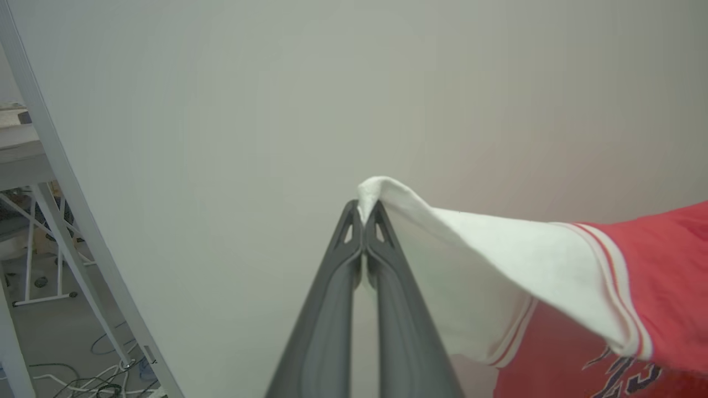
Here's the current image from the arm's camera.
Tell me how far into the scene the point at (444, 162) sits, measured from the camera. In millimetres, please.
The camera is separated from the point at (444, 162) by 284 mm.
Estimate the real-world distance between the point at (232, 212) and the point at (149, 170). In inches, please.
A straight line from the point at (232, 212) to the point at (149, 170) would be 4 in long.
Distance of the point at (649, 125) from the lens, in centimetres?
The camera is separated from the point at (649, 125) by 27 cm.
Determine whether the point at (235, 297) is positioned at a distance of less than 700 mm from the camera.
yep
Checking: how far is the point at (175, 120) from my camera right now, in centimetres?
Looking through the camera, the point at (175, 120) is about 27 cm away.
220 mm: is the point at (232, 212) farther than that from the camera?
yep
